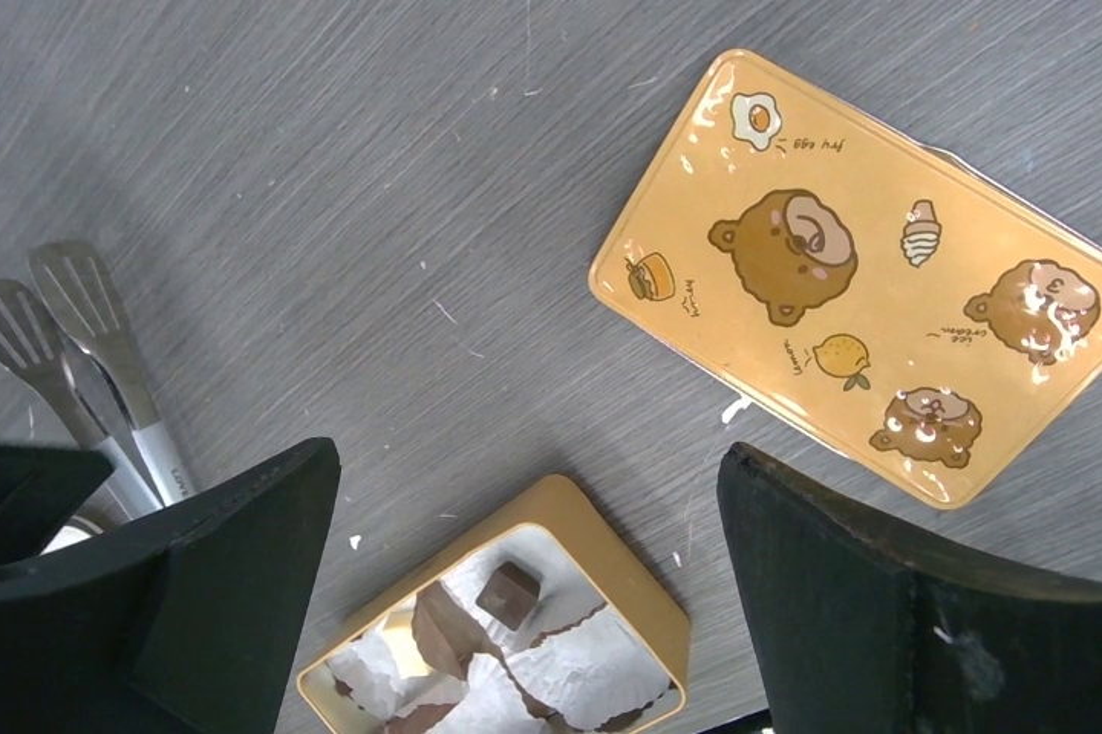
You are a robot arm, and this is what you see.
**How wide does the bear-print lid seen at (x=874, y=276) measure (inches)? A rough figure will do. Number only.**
5

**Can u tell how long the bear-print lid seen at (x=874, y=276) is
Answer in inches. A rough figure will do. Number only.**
7

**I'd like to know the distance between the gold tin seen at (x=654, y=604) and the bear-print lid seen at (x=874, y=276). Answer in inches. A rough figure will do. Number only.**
7

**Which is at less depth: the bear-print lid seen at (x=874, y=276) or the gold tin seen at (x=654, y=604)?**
bear-print lid

